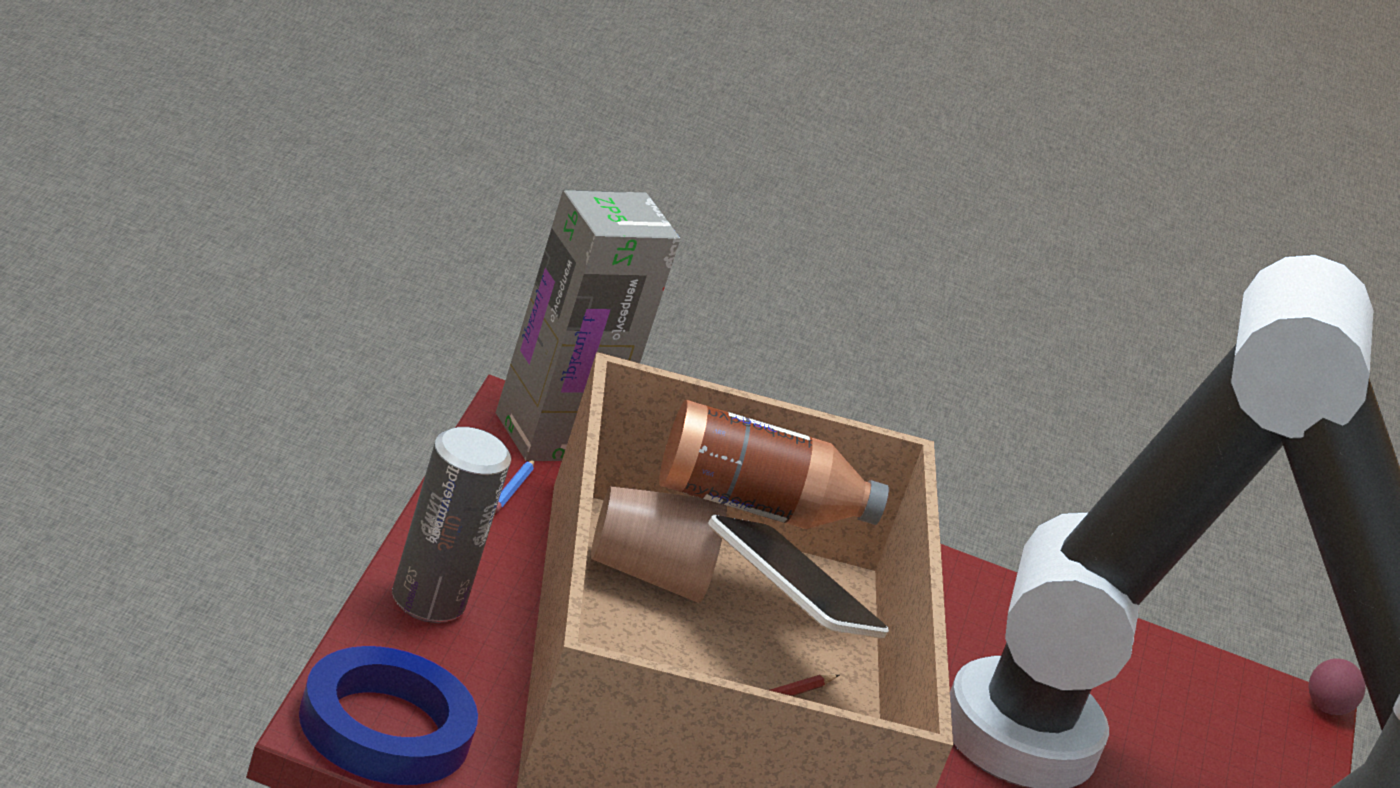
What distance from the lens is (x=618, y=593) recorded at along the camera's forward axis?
242.3cm

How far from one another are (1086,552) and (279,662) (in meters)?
1.446

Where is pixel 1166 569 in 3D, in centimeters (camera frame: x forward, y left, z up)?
(230.5, -32.0, -12.0)

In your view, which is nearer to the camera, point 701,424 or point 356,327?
point 701,424

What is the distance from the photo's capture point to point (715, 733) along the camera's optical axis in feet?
7.122

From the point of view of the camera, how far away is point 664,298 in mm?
4471

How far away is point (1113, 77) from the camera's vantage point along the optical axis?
18.216 ft

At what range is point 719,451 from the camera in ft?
7.801

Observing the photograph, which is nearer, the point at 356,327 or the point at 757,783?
the point at 757,783

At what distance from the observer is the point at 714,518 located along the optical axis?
7.808ft

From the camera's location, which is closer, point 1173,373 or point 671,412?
point 671,412

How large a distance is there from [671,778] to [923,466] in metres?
0.386

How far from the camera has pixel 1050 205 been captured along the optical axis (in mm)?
5062

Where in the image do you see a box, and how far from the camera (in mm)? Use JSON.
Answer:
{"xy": [584, 310], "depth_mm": 2481}

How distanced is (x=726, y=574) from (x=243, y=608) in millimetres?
1245

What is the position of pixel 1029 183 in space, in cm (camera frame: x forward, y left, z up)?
(510.7, -50.0, 32.0)

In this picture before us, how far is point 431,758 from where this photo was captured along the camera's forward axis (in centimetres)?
216.7

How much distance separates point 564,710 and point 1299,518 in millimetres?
2456

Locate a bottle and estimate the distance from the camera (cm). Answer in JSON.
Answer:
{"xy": [765, 470], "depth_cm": 238.2}
